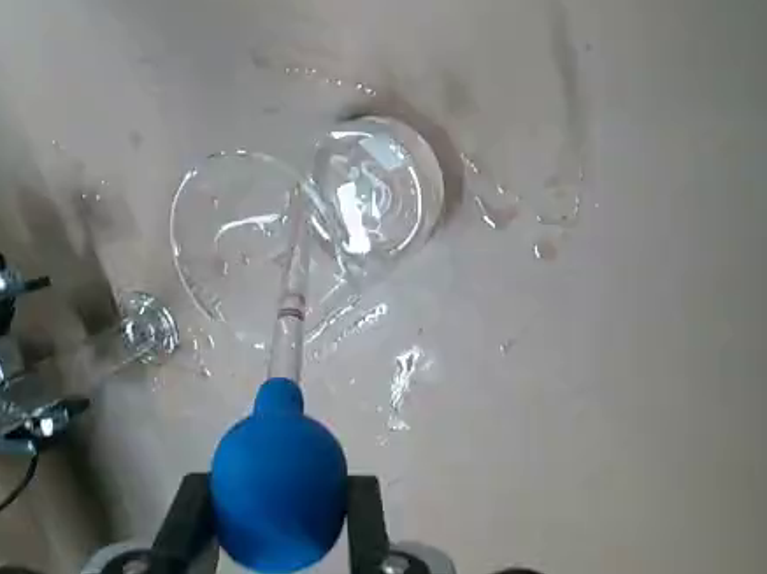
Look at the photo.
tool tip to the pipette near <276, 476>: 1.0 in
